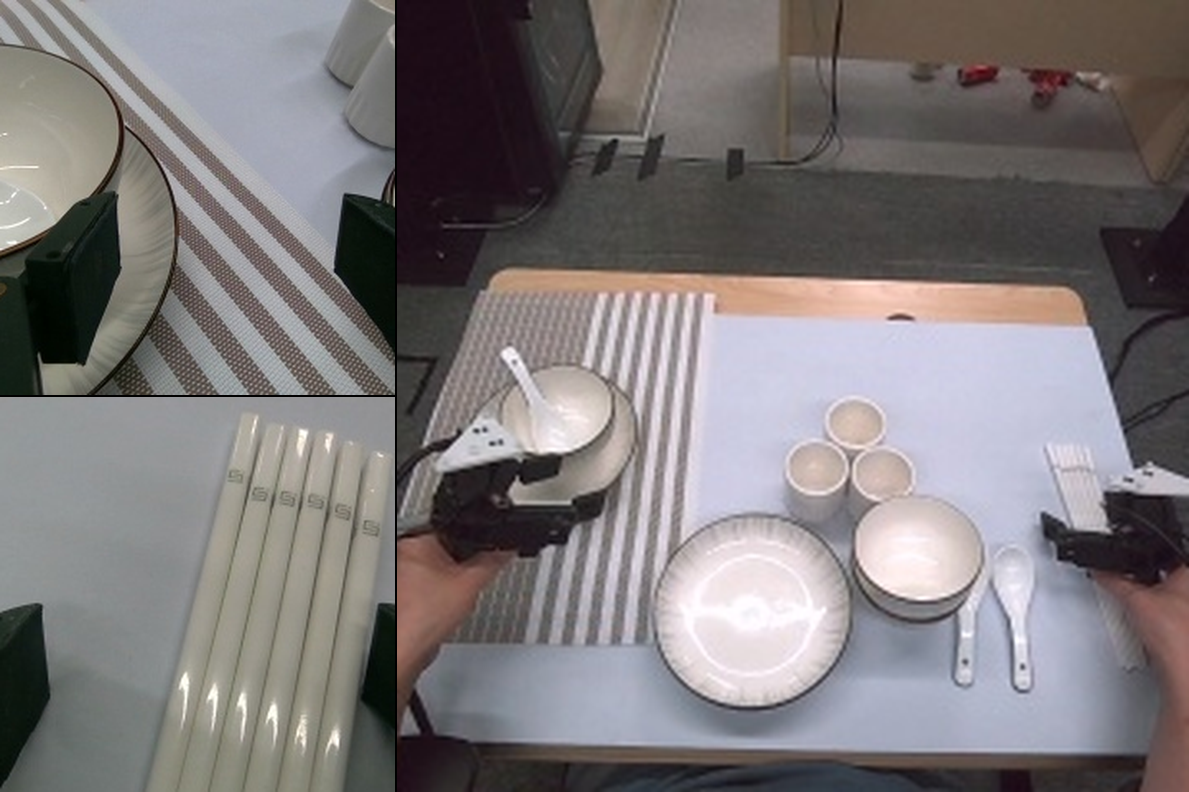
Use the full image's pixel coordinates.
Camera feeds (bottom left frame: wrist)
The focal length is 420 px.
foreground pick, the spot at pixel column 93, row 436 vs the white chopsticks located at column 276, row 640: the white chopsticks located at column 276, row 640
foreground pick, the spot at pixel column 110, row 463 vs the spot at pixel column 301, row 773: the spot at pixel column 301, row 773
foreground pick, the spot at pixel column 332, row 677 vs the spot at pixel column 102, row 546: the spot at pixel column 332, row 677
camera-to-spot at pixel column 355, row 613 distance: 10.8 cm
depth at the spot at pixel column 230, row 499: 12.3 cm
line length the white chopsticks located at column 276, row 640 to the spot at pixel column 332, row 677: 1.5 cm
